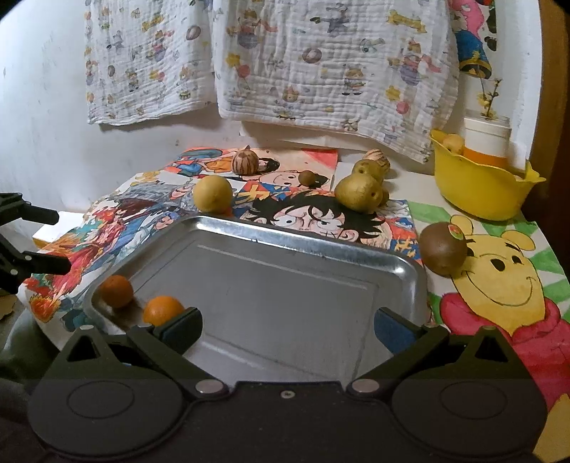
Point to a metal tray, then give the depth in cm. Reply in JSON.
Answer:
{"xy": [409, 270], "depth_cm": 24.3}

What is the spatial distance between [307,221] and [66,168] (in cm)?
110.7

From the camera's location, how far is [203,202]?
342mm

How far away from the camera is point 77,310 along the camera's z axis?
212 mm

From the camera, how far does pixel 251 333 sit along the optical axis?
207mm

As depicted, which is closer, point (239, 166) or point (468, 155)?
point (468, 155)

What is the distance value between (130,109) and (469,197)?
2.638 ft

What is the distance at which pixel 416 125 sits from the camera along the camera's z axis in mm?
414

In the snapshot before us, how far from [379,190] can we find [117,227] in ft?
1.247

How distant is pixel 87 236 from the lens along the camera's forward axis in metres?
0.330

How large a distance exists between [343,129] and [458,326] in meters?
0.406

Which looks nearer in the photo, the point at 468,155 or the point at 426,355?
the point at 426,355

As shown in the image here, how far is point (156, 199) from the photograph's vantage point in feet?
1.334

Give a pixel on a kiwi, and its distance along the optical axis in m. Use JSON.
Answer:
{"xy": [442, 248], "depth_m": 0.239}

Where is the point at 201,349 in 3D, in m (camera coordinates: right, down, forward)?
(-0.069, 0.082, 0.193)

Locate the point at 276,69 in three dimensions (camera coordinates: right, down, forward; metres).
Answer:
(-0.023, -0.334, 0.426)

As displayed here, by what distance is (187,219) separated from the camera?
1.107 ft

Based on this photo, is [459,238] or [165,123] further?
[165,123]

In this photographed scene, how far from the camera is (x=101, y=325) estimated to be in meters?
0.184
